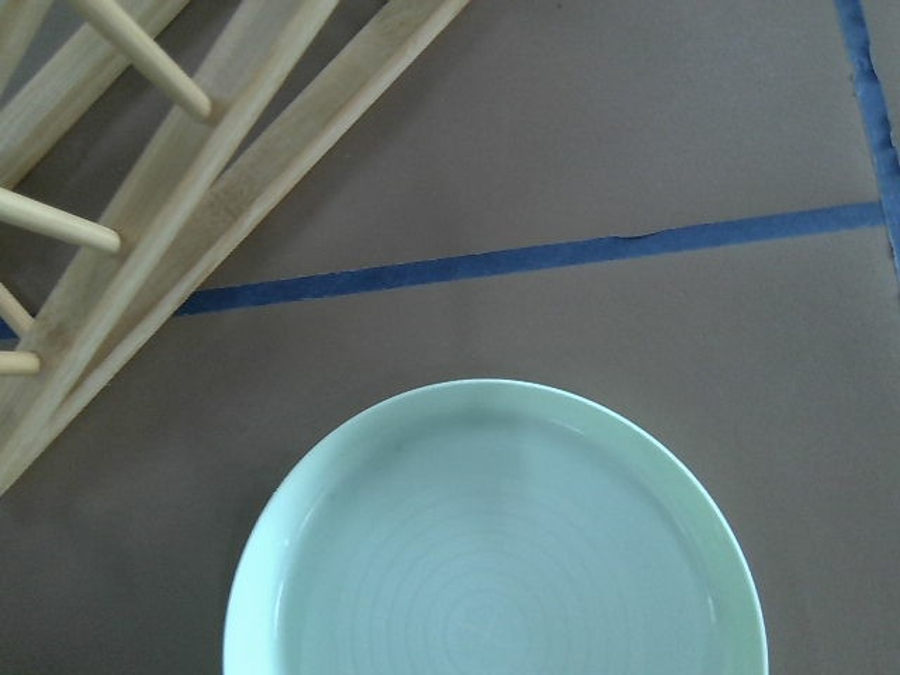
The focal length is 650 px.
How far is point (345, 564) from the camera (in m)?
0.247
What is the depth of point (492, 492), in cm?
24.4
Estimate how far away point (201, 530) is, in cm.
26.1
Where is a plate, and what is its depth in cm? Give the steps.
Location: (483, 526)
Opposite edges: (255, 527), (727, 527)
Apparent span = 727 - 255 = 472 px
Physical span ≈ 16.6 cm
Depth = focal length × physical span / apparent span = 650 × 16.6 / 472 = 22.9 cm
